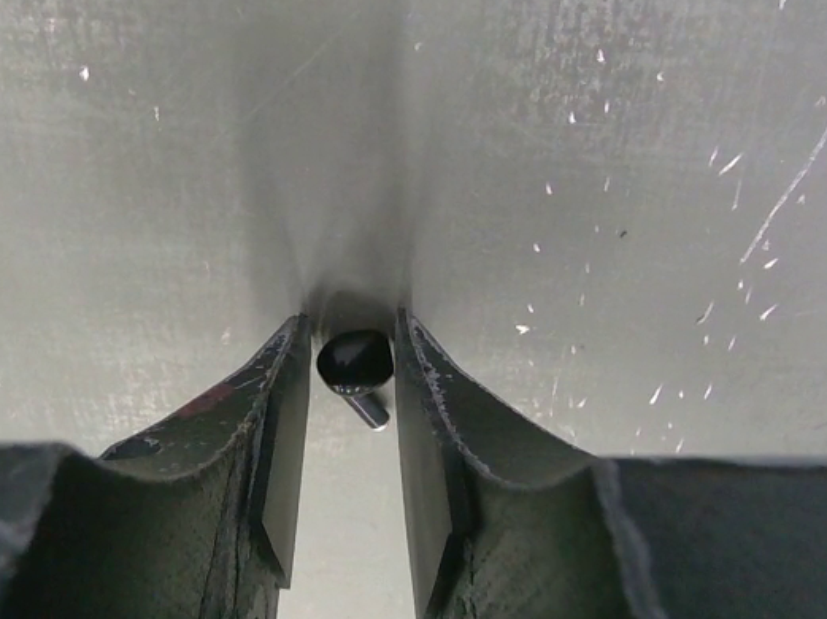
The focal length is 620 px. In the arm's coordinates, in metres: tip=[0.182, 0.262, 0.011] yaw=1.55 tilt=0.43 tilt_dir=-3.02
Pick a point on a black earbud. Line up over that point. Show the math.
Black earbud: pixel (354, 362)
Going straight down, the gripper lands at: (352, 330)
Offset right in the image: about 0.001 m
Offset up in the image: about -0.007 m
Image right, in the arm's axes = (cos(yaw), sin(yaw)) = (cos(1.55), sin(1.55)) = (0.021, 1.000)
Image up, in the arm's axes = (-sin(yaw), cos(yaw)) = (-1.000, 0.021)
Move = offset right * image right + offset up * image up = 0.001 * (0.021, 1.000) + (-0.007) * (-1.000, 0.021) = (0.007, 0.001) m
New position = tip + move = (0.182, 0.262) + (0.007, 0.001) = (0.189, 0.263) m
Length of the move = sqrt(0.007^2 + 0.001^2) = 0.007 m
Lined up before the move (within 0.02 m)? 0.007 < 0.02, so yes
